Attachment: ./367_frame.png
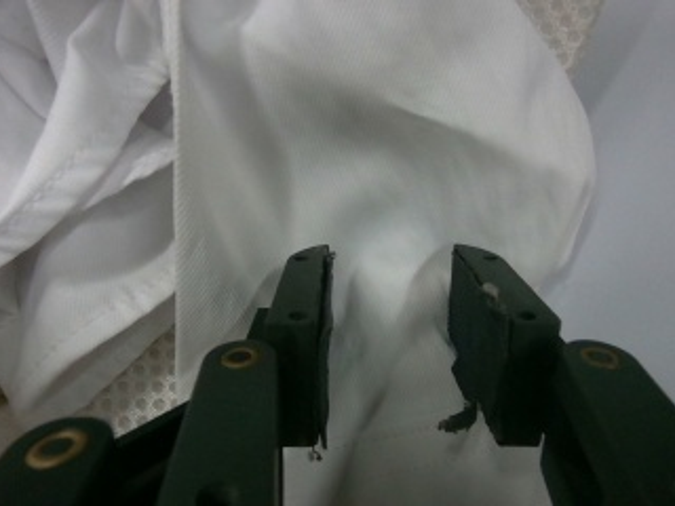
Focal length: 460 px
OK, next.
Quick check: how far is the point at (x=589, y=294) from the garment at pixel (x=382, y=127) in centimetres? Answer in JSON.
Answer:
{"result_cm": 6.3}
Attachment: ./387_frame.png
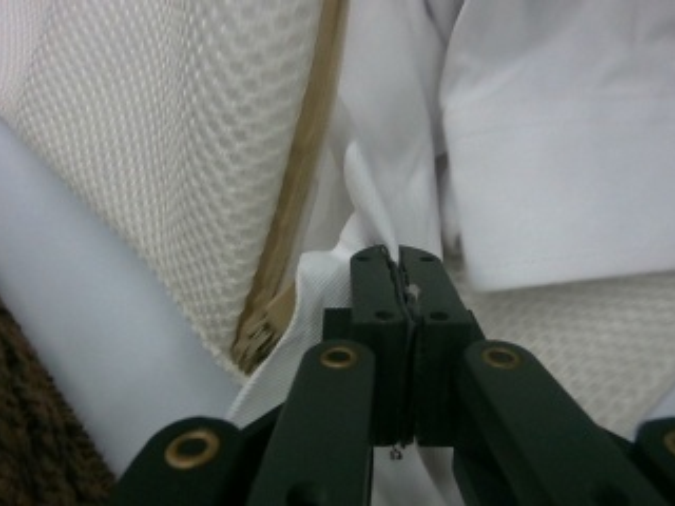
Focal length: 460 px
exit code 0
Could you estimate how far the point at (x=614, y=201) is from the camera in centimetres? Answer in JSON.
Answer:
{"result_cm": 12.0}
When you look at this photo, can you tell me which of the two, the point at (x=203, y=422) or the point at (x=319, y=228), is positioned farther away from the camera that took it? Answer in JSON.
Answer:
{"result": "point at (x=319, y=228)"}
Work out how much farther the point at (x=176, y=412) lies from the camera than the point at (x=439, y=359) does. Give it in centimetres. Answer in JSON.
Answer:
{"result_cm": 5.3}
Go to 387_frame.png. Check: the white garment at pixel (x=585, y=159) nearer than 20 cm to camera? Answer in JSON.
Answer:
{"result": true}
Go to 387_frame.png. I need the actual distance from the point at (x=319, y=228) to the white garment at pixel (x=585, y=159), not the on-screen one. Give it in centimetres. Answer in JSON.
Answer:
{"result_cm": 7.7}
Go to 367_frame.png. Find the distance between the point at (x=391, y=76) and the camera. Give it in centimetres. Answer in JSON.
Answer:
{"result_cm": 10.6}
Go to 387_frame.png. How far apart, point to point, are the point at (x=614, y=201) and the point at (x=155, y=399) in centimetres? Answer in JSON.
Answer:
{"result_cm": 14.0}
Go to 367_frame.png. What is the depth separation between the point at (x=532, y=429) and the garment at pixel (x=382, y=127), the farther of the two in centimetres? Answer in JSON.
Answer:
{"result_cm": 3.9}
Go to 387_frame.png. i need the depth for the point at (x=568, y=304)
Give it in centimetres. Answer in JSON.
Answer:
{"result_cm": 12.0}
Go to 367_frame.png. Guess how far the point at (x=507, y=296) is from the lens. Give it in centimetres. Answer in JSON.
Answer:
{"result_cm": 7.7}
